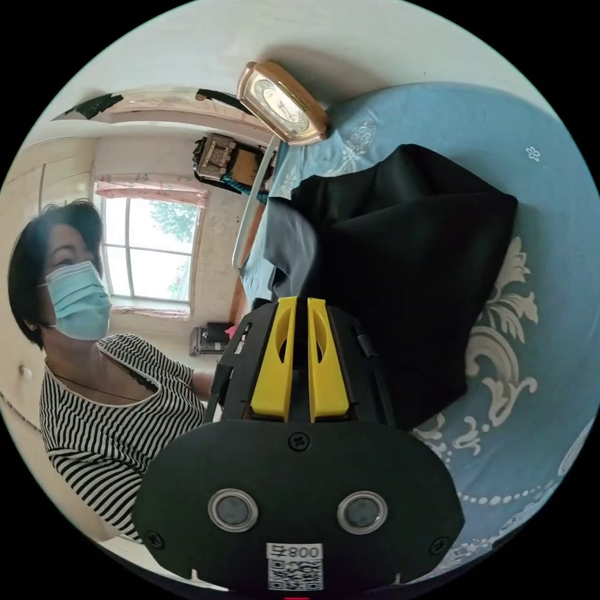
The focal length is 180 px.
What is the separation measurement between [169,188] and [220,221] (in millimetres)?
1374

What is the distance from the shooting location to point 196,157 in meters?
1.925

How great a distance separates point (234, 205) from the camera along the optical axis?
11.301ft

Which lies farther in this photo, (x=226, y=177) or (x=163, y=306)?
(x=163, y=306)

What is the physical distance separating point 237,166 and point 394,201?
302.2cm

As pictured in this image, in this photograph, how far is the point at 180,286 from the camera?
176.43 inches

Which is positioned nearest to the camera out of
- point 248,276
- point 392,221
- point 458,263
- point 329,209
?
point 458,263

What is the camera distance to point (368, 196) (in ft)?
1.112

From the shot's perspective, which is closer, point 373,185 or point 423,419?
point 423,419

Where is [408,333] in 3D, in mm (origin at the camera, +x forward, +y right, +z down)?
(267, 184, 56)

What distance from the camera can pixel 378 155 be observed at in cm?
36.5

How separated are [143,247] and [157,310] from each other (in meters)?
1.892

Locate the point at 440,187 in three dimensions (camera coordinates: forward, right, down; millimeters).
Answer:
(211, 237, -191)

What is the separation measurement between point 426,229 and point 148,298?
249.66 inches

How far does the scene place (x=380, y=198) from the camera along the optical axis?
12.40 inches

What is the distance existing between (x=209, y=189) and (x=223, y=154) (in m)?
1.268

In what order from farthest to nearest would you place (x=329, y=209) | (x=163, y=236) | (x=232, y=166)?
(x=163, y=236)
(x=232, y=166)
(x=329, y=209)

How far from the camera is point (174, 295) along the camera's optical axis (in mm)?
4585

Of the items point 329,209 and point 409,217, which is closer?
point 409,217

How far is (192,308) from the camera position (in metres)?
4.785

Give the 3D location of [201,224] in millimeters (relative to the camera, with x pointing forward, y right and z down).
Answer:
(3474, -2205, -1716)

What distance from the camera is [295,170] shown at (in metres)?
0.827

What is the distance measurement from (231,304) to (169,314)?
1.972 metres
